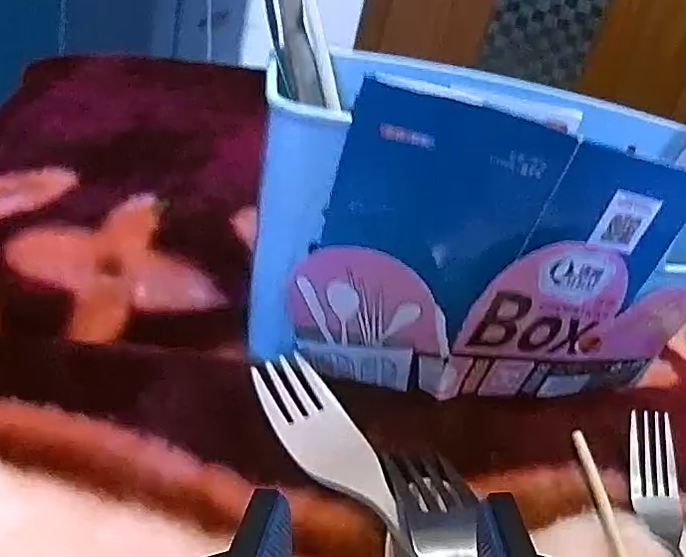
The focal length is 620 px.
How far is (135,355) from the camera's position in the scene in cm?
22.0

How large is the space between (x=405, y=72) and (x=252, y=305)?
0.345ft

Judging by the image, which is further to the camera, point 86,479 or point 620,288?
point 620,288

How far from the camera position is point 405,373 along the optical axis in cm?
22.6

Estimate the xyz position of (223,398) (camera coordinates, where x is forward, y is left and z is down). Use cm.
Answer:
(21.2, 4.2, 4.2)

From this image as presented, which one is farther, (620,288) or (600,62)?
(600,62)

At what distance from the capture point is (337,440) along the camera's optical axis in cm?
20.1

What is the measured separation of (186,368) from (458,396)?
104mm

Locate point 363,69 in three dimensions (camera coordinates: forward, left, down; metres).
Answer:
(0.223, -0.007, -0.079)

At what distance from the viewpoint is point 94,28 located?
2.860 feet

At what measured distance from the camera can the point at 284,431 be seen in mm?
200

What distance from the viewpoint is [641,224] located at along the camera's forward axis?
19.2cm

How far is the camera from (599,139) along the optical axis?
0.246 m

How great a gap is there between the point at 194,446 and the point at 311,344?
0.057 meters

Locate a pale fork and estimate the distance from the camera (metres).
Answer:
(320, 433), 0.202 metres

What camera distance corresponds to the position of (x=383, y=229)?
189mm

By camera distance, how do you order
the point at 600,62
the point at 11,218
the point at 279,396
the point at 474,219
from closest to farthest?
the point at 474,219 < the point at 279,396 < the point at 11,218 < the point at 600,62

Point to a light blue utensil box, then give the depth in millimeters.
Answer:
(292, 224), 198 millimeters

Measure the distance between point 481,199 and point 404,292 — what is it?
0.039 meters
